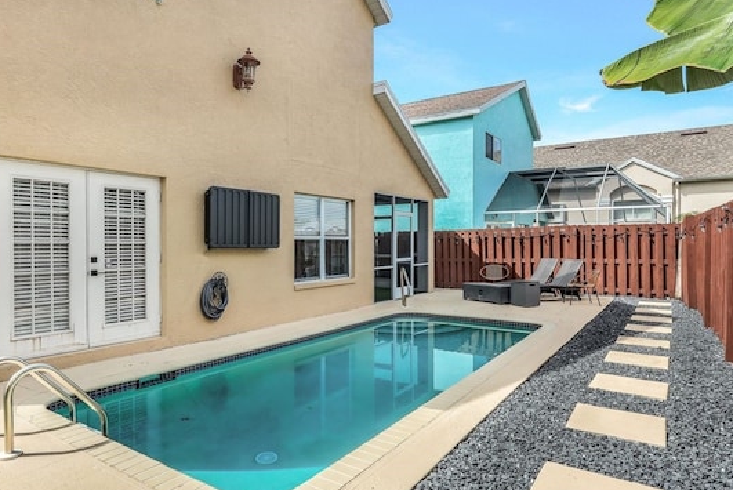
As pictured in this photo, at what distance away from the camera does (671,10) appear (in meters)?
4.58

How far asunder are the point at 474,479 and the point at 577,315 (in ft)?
27.2

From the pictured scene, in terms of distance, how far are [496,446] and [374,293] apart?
922 cm

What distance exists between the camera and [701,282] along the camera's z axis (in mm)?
9949

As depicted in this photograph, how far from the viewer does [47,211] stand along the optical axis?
588 cm

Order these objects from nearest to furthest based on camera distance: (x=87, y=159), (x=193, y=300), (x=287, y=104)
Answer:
(x=87, y=159)
(x=193, y=300)
(x=287, y=104)

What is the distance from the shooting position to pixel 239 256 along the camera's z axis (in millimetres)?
8512

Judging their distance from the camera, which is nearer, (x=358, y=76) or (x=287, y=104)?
(x=287, y=104)

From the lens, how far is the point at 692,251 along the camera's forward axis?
449 inches

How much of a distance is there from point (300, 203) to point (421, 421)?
6755mm

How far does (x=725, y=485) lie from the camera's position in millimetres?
3228

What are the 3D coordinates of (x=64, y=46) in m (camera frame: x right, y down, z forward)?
(-4.04, -2.66, 5.95)

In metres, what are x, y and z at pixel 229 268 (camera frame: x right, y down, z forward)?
(-2.52, 0.43, 8.31)

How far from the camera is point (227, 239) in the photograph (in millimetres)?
7996

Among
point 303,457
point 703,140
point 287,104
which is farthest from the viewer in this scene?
point 703,140

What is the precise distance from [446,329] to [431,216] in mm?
5879

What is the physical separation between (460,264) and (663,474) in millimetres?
13455

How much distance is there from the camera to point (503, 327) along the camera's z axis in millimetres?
10055

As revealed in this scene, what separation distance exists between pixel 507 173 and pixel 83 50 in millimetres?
19366

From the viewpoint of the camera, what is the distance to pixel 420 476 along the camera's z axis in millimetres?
3254

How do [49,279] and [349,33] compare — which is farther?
[349,33]

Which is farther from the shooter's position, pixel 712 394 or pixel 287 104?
pixel 287 104

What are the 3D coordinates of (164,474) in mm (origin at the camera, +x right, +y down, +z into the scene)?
(-1485, 1688, 3269)
